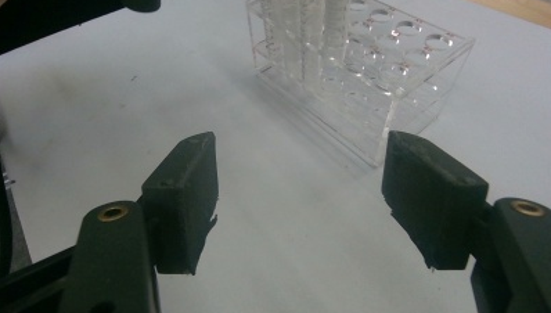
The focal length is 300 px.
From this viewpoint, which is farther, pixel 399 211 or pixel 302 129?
pixel 302 129

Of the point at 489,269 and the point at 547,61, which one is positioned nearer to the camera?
the point at 489,269

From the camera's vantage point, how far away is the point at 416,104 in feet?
0.769

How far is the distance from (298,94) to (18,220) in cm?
24.0

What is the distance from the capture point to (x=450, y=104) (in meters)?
0.259

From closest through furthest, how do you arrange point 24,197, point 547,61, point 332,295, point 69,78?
point 332,295, point 24,197, point 547,61, point 69,78

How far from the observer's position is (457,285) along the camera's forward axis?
173mm

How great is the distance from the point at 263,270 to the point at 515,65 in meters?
0.300

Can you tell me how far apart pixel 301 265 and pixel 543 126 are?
22.5cm

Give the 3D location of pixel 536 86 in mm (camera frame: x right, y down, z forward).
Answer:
(233, -63, 264)

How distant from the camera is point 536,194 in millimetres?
204

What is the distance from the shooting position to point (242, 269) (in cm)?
18.9

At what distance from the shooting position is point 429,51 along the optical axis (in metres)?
0.192

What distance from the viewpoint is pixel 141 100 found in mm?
291

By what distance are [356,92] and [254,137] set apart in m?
0.094

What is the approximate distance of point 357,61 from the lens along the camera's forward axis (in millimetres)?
194

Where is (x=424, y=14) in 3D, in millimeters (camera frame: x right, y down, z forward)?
(173, -165, 346)
